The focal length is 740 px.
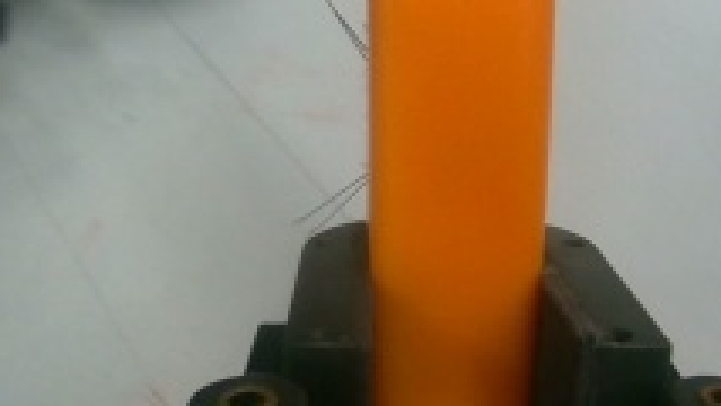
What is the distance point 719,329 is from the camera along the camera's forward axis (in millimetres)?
229

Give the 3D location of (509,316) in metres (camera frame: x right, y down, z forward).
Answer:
(0.018, 0.014, 0.089)

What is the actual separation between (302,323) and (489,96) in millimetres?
33

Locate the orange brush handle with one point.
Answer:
(465,177)

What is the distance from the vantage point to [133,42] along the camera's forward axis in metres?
0.349

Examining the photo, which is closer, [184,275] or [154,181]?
[184,275]

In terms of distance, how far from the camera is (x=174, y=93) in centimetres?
32.8

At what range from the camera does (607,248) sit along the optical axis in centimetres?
25.1

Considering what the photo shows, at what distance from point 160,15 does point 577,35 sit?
191mm

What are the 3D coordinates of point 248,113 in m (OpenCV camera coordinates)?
(-0.047, -0.037, 0.314)

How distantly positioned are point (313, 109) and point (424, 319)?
22.7 cm

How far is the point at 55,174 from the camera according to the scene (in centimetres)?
31.5

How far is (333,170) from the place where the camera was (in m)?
0.290

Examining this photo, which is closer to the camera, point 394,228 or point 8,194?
point 394,228

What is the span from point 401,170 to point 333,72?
0.771 ft

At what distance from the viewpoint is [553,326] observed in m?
0.084

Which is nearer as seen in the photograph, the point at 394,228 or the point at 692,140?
the point at 394,228

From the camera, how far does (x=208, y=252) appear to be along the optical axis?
282 mm
